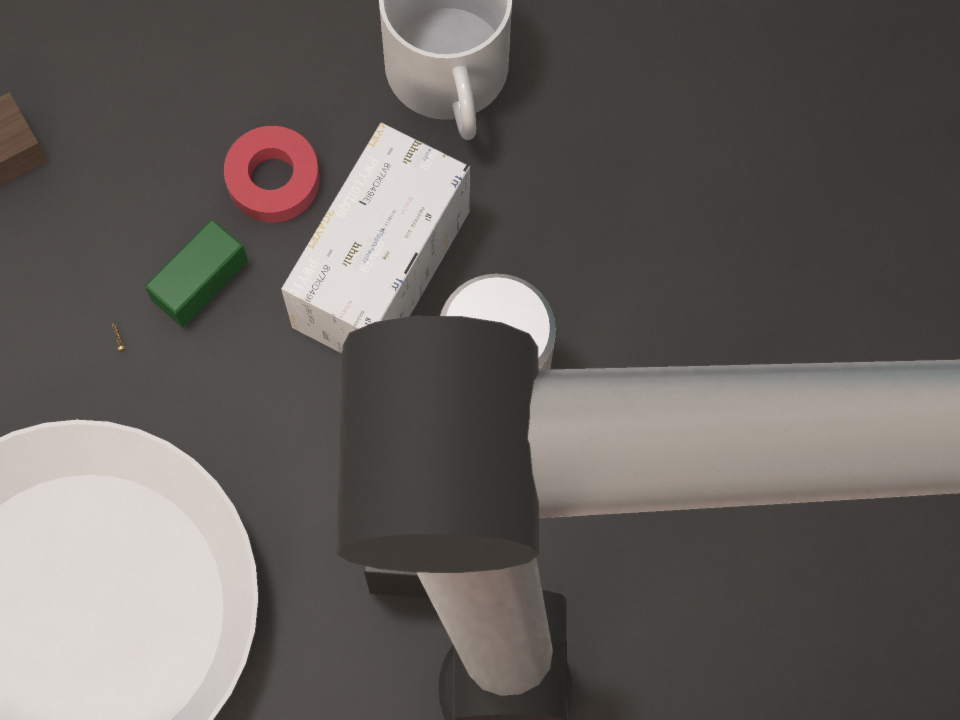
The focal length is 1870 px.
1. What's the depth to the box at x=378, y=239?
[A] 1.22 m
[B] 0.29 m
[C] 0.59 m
[A]
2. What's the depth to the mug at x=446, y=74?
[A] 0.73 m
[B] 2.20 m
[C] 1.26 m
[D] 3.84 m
[C]
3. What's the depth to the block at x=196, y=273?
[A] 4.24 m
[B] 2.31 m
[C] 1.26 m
[C]
